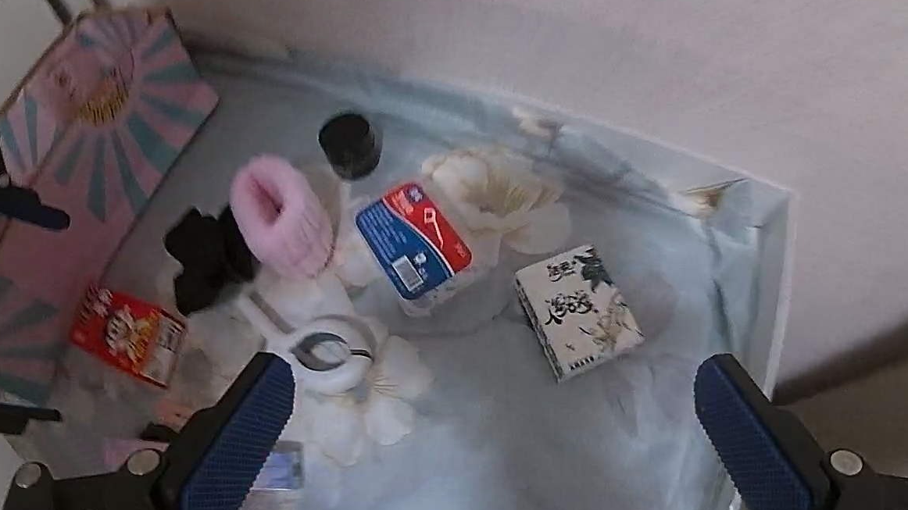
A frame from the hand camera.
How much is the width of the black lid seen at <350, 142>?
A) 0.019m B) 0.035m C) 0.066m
B) 0.035m
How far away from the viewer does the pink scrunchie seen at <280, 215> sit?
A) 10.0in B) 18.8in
A) 10.0in
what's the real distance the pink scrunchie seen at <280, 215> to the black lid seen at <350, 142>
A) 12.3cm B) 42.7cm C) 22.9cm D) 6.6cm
D) 6.6cm
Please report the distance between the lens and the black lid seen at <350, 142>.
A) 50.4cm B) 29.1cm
B) 29.1cm
